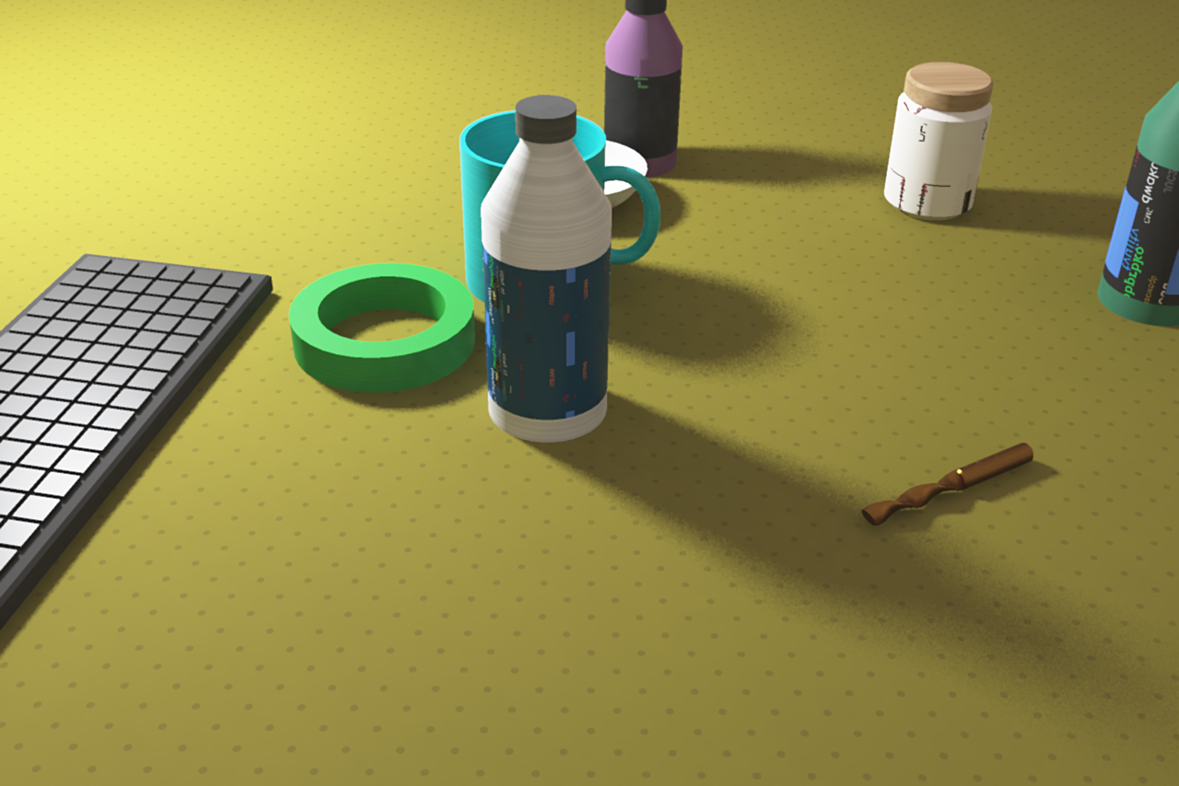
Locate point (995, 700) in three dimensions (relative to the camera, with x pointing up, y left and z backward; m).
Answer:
(-0.133, -0.175, -0.567)

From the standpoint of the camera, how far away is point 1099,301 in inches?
33.39

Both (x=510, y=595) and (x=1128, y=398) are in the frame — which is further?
(x=1128, y=398)

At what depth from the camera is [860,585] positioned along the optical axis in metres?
0.626

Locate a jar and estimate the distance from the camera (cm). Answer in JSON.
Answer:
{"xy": [939, 140], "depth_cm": 89.8}

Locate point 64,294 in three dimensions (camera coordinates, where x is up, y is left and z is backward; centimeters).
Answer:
(6.1, 32.3, -80.5)

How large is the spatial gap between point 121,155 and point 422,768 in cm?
65.3

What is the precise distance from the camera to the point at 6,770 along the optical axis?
53.0 cm

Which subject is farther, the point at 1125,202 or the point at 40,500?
the point at 1125,202

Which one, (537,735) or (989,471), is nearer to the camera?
(537,735)

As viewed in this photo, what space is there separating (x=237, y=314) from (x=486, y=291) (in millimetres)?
194

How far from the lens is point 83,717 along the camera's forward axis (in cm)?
55.3

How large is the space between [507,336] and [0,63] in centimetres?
72.8

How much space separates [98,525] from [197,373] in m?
0.126

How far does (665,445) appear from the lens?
715 millimetres

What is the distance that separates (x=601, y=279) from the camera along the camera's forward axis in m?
0.676

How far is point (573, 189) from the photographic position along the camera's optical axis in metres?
0.646

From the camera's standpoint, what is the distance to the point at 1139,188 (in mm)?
793
